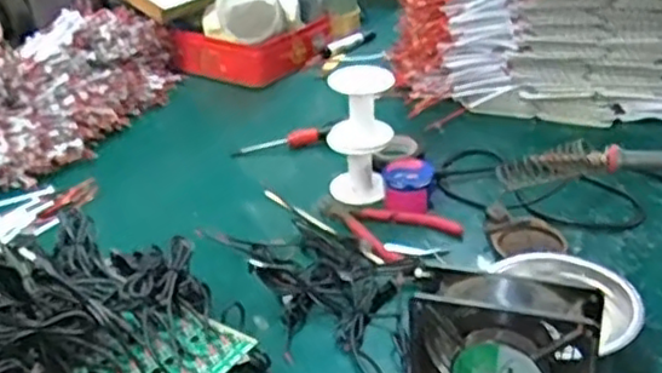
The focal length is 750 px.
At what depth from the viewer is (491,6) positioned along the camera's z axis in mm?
893

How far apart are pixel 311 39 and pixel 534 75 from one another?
0.385 meters

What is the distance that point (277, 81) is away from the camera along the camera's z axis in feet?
3.633

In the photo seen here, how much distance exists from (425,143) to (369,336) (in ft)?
1.106

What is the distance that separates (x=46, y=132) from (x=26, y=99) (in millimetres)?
50

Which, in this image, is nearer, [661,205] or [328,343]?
[328,343]

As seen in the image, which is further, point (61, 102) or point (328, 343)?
point (61, 102)

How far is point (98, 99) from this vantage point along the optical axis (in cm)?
97.4

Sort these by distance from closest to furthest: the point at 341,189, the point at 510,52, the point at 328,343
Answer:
the point at 328,343
the point at 341,189
the point at 510,52

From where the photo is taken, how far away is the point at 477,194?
0.796 metres

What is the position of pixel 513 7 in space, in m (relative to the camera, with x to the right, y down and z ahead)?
(0.215, -0.210, 0.883)

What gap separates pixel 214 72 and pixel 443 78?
34.2 centimetres

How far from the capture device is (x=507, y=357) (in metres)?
0.478

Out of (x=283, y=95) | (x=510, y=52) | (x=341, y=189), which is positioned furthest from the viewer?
(x=283, y=95)

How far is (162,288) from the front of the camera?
58.7 centimetres

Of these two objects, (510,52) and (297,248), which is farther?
(510,52)

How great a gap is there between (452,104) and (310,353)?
1.523ft

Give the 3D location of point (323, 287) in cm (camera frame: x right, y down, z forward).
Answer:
(-0.6, 9.0, 66.8)

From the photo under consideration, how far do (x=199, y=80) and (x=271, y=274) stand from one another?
520mm

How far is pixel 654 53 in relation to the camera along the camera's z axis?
88.8cm

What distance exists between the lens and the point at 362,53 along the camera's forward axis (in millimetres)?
1169

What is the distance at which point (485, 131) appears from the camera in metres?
0.919

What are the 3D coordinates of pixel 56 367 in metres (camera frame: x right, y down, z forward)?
(-0.191, 0.126, 0.522)
